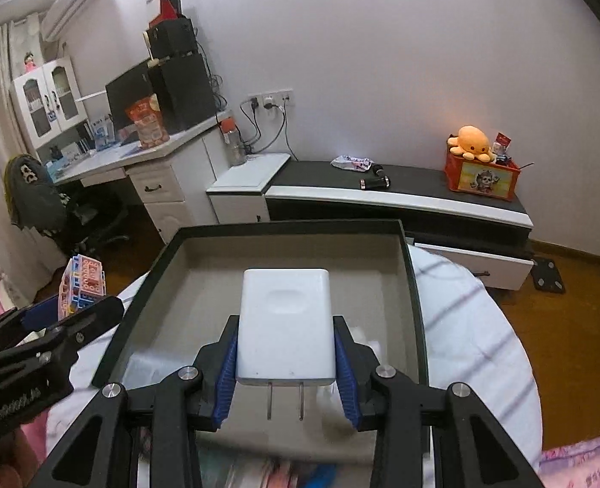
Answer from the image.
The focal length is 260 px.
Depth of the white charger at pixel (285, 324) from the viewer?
about 10.8 cm
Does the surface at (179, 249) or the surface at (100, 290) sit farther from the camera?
the surface at (179, 249)
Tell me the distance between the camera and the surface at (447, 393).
about 6.3 cm
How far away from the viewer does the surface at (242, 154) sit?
about 132.5 cm
